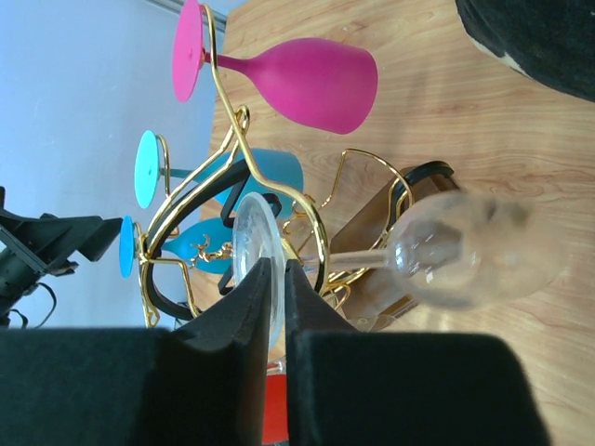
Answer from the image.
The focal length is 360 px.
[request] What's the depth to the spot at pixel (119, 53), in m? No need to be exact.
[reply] Roughly 0.78 metres
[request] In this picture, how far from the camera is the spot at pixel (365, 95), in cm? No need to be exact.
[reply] Roughly 33 centimetres
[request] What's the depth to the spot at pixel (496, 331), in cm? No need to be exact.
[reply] Roughly 35 centimetres
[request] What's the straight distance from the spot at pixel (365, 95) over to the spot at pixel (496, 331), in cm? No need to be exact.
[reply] Roughly 26 centimetres
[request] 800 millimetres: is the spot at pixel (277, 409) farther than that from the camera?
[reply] No
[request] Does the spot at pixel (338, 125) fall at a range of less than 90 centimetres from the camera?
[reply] Yes
